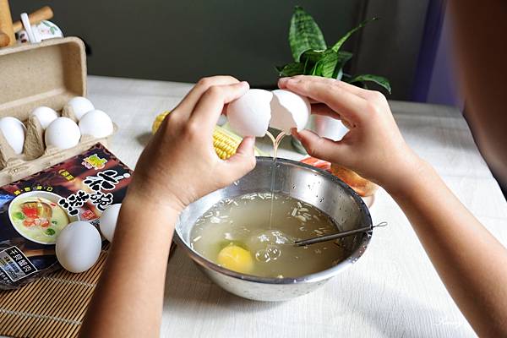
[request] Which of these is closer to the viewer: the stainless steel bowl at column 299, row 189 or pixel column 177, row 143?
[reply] Pixel column 177, row 143 is nearer.
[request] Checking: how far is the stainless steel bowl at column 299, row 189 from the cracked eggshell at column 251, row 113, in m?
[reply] 0.161 m or so.
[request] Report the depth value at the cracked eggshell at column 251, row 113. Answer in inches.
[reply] It's roughly 29.9 in from the lens.
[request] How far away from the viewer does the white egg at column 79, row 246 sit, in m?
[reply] Close to 0.813 m.
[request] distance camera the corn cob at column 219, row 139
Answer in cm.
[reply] The depth is 98.9 cm.
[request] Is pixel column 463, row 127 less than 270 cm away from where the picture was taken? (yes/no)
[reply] yes
